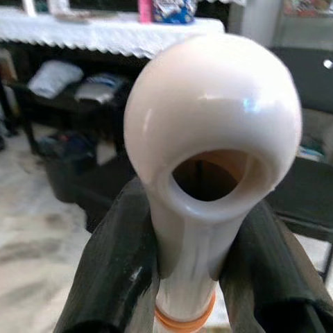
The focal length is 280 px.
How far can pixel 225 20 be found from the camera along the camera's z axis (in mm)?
1119

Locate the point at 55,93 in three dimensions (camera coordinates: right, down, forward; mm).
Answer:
(-486, -320, 1225)

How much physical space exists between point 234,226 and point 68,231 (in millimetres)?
1173

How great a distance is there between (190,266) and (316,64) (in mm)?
985

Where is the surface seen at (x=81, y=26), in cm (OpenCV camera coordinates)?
(-33.5, -55.1, 110.3)

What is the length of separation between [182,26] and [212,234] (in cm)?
109.0

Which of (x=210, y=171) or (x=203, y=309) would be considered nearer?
(x=210, y=171)

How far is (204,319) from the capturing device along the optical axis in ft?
0.33

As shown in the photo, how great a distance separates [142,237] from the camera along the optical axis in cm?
6.5

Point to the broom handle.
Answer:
(207,173)

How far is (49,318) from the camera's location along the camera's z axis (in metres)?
0.86

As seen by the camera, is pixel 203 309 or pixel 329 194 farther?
pixel 329 194

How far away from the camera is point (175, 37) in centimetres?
99.5

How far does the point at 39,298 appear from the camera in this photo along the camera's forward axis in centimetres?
90.7

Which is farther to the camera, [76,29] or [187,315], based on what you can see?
[76,29]

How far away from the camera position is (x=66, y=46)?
1196 millimetres

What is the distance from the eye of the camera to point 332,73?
862 mm

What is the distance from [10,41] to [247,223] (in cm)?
153.8
